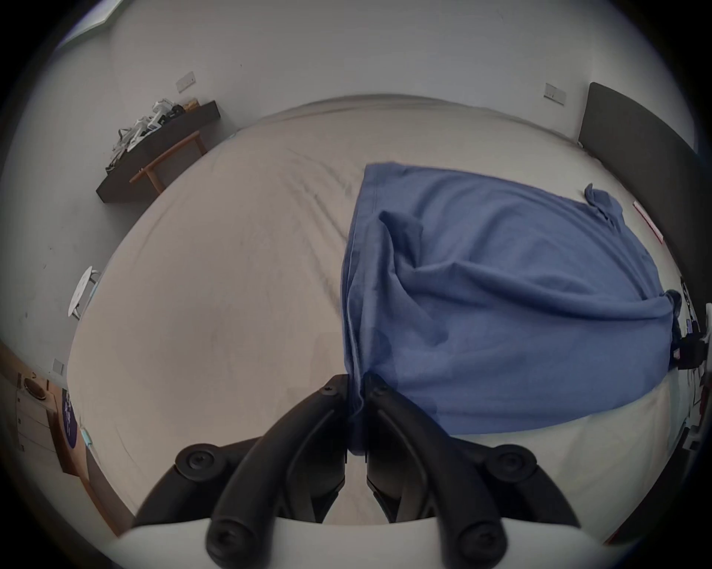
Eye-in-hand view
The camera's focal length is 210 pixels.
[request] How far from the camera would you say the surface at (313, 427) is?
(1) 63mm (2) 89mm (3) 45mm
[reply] (1)
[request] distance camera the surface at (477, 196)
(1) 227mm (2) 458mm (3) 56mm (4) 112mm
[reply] (1)
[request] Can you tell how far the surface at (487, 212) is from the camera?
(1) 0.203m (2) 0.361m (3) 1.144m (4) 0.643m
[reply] (1)
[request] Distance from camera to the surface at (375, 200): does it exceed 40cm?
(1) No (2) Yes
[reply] (1)
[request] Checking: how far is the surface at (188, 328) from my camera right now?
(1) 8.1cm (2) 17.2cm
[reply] (2)
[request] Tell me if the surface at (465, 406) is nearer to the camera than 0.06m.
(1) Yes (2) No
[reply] (2)
